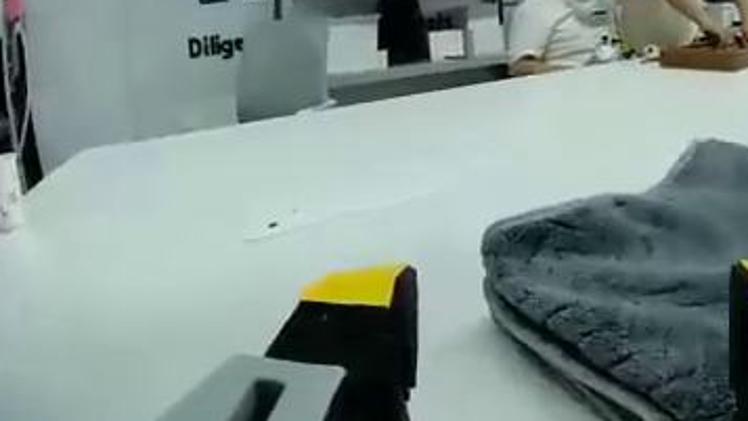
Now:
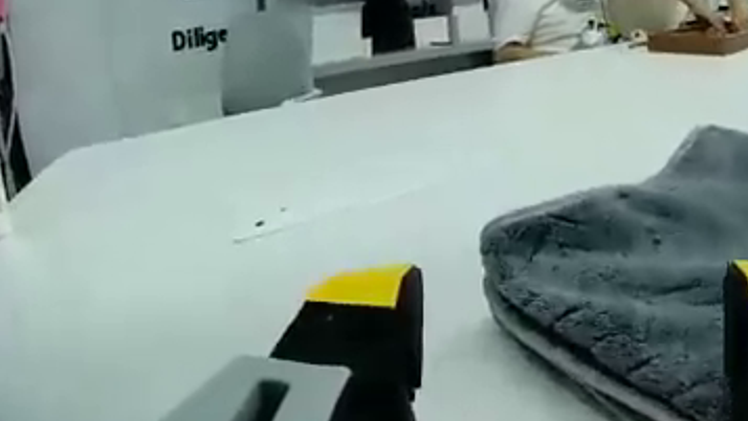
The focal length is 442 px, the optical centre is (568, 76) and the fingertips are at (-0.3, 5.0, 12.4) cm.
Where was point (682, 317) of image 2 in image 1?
[665, 316]
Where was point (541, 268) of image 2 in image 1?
[538, 269]
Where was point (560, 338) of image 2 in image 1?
[552, 335]
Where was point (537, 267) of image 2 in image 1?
[534, 268]
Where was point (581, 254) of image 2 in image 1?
[576, 257]
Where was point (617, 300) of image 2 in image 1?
[606, 300]
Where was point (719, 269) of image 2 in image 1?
[713, 272]
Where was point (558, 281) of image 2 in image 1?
[552, 281]
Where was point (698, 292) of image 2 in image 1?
[686, 293]
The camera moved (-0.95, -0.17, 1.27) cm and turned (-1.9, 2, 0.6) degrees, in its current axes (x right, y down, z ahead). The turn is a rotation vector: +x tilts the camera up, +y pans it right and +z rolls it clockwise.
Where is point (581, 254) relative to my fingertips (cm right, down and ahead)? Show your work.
In image 1: (576, 257)
Lens distortion: small
Corrected for the turn = (576, 257) rotated by (1.9, -2, -0.6) degrees = (562, 240)
Disparity in x = 562 - 581 = -19 px
Pixels from centre = 562 - 568 = -6 px
Depth = (focal length * move right - pixels from centre * move ahead) / disparity = (442 * (-0.95) - (-6) * 1.27) / (-19) = (-419.9 - (-7.62)) / (-19) = -412.28 / (-19) = 21.7 cm
Right of the camera ~ 0.7 cm
Down from the camera ~ 9.3 cm
Offset = (right, down, depth) - fingertips = (0.7, 9.3, 21.7) - (-0.3, 5.0, 12.4) = (1.0, 4.3, 9.3) cm
If I closed now, would that point be between the fingertips? no
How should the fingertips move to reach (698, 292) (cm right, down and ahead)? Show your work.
In image 1: (686, 293)
Lens distortion: too large to triangulate
Estimated depth ~ 16.8 cm
Right of the camera ~ 5.6 cm
Down from the camera ~ 9.3 cm
Offset = (right, down, depth) - fingertips = (5.6, 9.3, 16.8) - (-0.3, 5.0, 12.4) = (5.9, 4.3, 4.4) cm
If I closed now, would that point be between the fingertips? no
